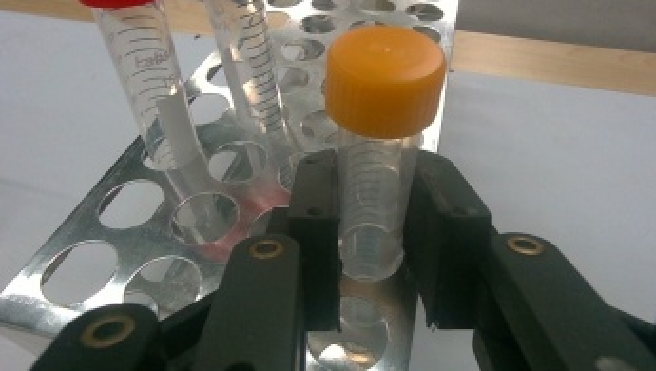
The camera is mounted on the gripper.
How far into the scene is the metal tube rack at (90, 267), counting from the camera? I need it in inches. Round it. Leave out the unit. 8
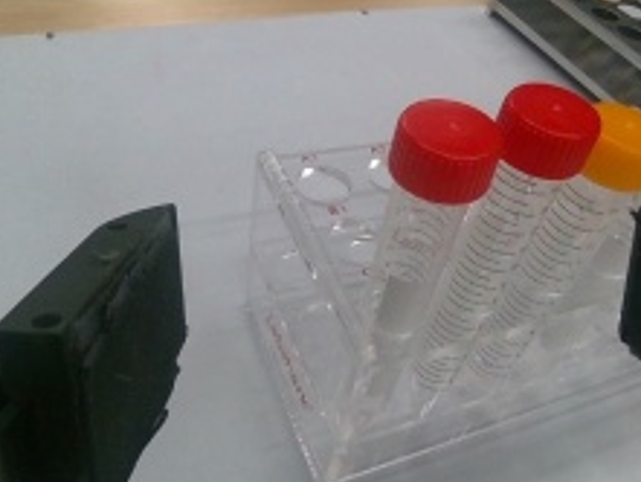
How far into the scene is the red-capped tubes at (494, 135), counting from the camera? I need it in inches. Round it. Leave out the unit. 5
